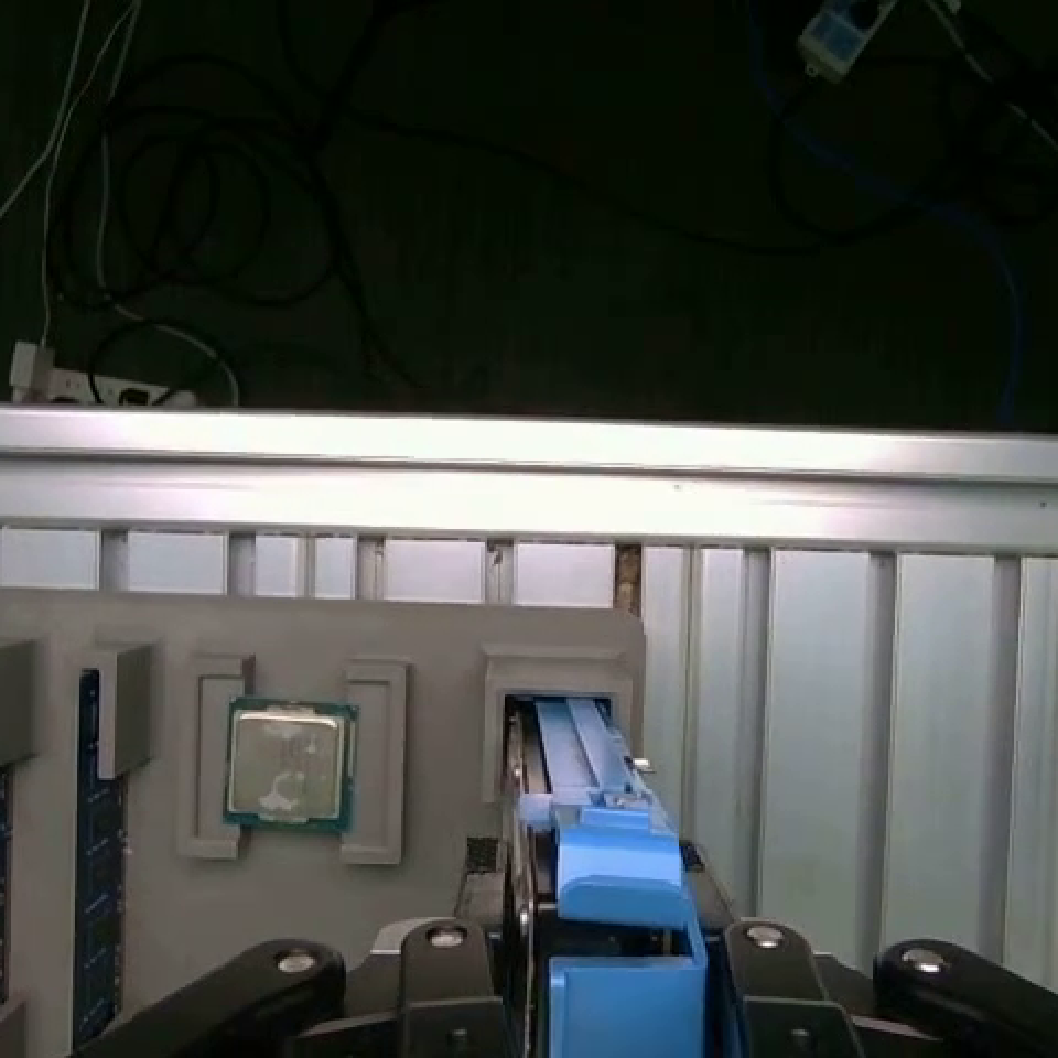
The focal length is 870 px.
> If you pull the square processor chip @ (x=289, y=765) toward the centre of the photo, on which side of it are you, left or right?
right
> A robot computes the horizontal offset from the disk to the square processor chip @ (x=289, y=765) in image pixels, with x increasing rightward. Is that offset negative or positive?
negative
